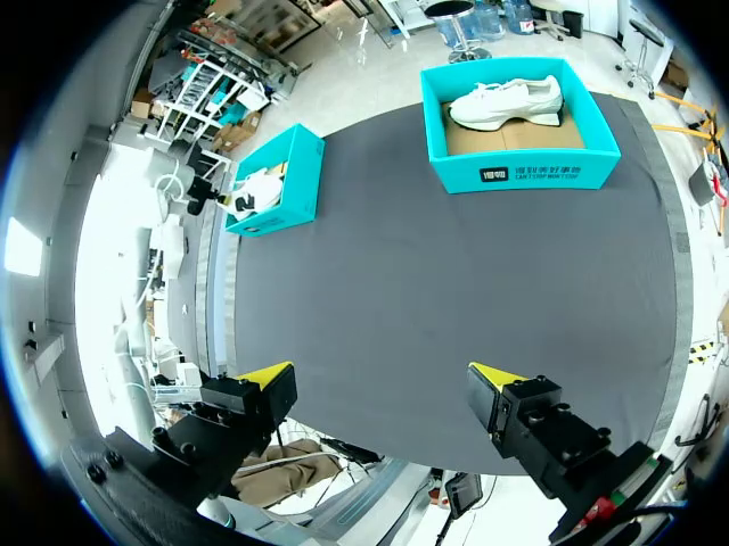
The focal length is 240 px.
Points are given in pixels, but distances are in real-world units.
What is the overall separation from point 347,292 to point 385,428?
0.365m

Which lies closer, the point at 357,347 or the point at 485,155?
the point at 485,155

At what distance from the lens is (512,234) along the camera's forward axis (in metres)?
0.431

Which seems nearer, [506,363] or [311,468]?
[506,363]

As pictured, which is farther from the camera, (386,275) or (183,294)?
(183,294)

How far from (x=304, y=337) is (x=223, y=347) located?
93.3 cm

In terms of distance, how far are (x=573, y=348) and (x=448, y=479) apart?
924mm

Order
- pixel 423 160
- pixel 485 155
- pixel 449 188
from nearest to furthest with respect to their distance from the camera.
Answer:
pixel 485 155 < pixel 449 188 < pixel 423 160

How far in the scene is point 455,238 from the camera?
48.8cm

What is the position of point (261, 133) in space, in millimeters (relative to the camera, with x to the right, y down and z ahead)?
(-1672, -2026, 2550)

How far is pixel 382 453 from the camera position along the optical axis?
0.519 metres

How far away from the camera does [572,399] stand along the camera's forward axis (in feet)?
1.087

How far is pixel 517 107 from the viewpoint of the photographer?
0.358 meters

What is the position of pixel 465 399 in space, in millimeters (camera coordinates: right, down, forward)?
(177, 256, 444)

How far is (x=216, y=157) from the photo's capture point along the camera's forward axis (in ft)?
8.771

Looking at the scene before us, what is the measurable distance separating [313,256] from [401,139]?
0.416 meters

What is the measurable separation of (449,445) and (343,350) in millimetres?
360

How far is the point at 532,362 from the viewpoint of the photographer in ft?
1.275

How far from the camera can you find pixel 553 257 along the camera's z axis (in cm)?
38.6

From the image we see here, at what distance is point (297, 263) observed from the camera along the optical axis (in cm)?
70.8

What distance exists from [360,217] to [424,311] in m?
0.289

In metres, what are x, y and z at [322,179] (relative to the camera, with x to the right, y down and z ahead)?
(-0.187, -0.318, 0.692)

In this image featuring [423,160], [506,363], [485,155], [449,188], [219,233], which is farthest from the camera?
[219,233]
